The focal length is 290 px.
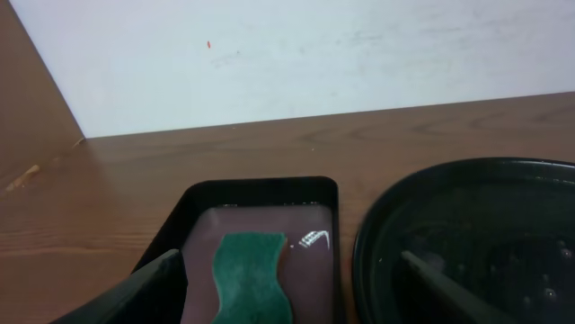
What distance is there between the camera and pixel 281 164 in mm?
468

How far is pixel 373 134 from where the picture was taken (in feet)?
1.659

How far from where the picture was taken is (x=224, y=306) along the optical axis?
0.783 ft

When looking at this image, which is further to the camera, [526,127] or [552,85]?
[552,85]

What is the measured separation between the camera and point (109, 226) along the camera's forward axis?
1.294 ft

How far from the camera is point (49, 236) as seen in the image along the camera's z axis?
39.4 centimetres

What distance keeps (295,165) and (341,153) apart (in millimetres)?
78

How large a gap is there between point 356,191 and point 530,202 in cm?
19.0

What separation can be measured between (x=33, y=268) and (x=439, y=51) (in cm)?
68.6

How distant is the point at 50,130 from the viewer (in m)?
0.608

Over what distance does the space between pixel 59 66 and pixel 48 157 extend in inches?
7.59

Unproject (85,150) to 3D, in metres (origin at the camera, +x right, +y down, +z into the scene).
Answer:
(-0.446, -0.026, 0.631)

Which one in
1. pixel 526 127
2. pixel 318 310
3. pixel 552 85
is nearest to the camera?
pixel 318 310

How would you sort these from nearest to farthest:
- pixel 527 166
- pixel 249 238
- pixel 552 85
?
pixel 249 238, pixel 527 166, pixel 552 85

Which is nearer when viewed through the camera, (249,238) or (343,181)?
(249,238)

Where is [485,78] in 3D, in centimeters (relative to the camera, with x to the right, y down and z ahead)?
(36.9, -15.8, 54.5)

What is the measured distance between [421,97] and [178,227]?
1.627 ft

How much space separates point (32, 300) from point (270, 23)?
510mm

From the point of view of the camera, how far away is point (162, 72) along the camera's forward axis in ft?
1.940

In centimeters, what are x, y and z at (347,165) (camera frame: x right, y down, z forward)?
(8.6, 0.4, 43.9)

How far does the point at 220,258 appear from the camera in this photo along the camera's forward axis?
28.1 cm

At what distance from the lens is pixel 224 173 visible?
0.469 metres

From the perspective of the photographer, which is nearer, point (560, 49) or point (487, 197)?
point (487, 197)
